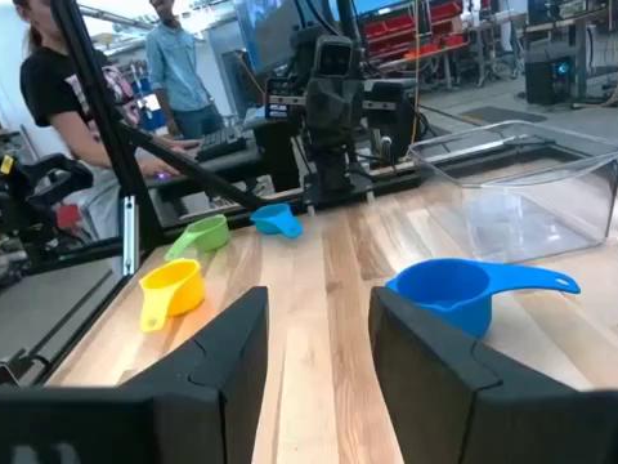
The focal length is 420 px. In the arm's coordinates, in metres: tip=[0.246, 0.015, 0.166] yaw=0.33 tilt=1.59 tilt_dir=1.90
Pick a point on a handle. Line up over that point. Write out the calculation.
Handle: at (513, 277)
Where the gripper would land: below the image
Error right in the image ≈ 0.143 m
Error up in the image ≈ 0.208 m
Image right, in the arm's axes = (cos(yaw), sin(yaw)) = (cos(0.33), sin(0.33)) = (0.946, 0.324)
Image up, in the arm's axes = (-sin(yaw), cos(yaw)) = (-0.324, 0.946)
Move = error right · image right + error up · image up = 0.143 · (0.946, 0.324) + 0.208 · (-0.324, 0.946) = (0.068, 0.243) m
New position = tip + move = (0.246, 0.015) + (0.068, 0.243) = (0.314, 0.258) m
Distance to move = √(0.068² + 0.243²) = 0.252 m
Lined up before moving (within 0.02 m)? 0.252 ≥ 0.02, so no
